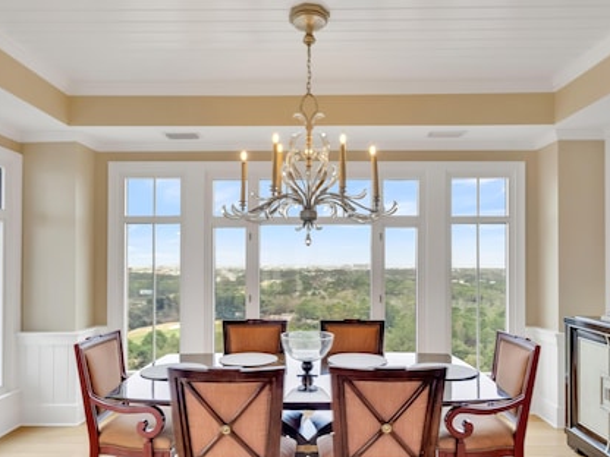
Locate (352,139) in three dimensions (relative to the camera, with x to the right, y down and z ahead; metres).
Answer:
(0.40, -0.77, 4.41)

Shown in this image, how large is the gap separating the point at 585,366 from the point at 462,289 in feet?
4.19

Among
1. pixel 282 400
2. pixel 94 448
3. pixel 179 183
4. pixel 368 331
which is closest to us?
pixel 282 400

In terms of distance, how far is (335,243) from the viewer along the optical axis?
4.67 m

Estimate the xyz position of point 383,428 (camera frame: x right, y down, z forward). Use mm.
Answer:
(331, 856, 2133)

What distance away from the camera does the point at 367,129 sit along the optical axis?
4042 mm

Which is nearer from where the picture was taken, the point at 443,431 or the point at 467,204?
the point at 443,431

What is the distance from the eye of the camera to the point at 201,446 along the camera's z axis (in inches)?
83.7

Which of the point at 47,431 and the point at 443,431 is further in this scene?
the point at 47,431

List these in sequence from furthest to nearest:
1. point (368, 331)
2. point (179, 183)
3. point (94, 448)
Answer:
point (179, 183)
point (368, 331)
point (94, 448)

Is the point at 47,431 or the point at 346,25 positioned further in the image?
the point at 47,431

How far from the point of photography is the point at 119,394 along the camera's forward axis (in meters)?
2.46

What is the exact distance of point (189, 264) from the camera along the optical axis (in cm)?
454

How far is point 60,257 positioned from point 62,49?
5.74ft

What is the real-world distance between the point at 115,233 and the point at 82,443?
1.80 metres

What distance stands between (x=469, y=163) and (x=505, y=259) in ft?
3.11

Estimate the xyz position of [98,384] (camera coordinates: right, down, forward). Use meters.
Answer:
(-1.19, 0.90, 2.78)

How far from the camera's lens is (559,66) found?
370 centimetres

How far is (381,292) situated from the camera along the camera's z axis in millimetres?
4646

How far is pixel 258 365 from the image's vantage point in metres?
2.85

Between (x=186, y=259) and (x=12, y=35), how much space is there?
227 cm

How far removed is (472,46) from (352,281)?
2.25m

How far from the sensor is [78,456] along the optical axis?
3404mm
